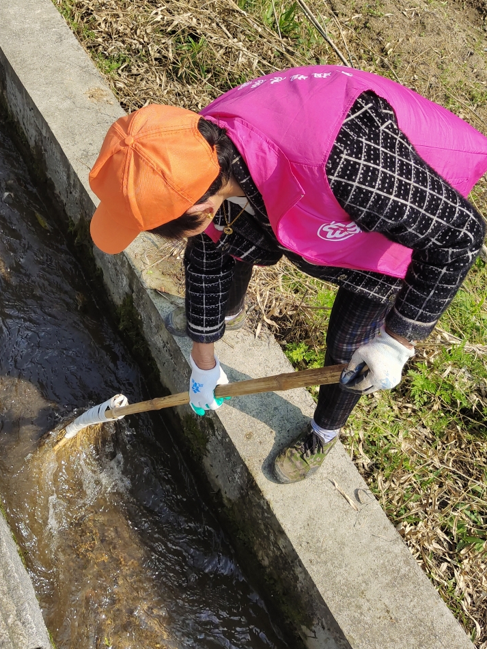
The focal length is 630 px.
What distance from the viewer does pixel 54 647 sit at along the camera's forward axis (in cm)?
206

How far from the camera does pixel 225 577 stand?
2557mm

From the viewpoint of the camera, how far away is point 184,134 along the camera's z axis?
1.44 m

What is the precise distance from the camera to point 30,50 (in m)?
3.32

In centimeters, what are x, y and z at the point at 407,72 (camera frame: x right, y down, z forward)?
(104, -160, 400)

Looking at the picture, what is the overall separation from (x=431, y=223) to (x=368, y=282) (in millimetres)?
419

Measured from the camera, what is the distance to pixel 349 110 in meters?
1.49

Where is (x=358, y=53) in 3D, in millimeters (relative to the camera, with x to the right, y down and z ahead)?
(740, -1745, 4040)

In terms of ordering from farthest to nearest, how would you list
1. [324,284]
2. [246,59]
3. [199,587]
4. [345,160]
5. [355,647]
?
1. [246,59]
2. [324,284]
3. [199,587]
4. [355,647]
5. [345,160]

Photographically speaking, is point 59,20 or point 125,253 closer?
point 125,253

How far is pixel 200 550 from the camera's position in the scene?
2597 mm

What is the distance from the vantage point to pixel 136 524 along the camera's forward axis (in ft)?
8.50

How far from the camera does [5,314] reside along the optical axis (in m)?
2.97

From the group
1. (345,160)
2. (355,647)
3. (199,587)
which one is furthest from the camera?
(199,587)

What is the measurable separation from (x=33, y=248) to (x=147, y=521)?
1520mm

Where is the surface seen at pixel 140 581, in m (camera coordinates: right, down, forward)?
(-0.40, 1.00, 2.45)

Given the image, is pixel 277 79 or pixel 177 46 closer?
pixel 277 79

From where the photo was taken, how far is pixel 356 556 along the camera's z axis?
85.4 inches

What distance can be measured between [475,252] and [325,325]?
1310mm

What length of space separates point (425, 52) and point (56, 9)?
7.72ft

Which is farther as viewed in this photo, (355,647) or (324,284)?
(324,284)

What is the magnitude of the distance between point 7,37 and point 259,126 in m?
2.51

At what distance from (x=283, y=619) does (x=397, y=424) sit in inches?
36.2
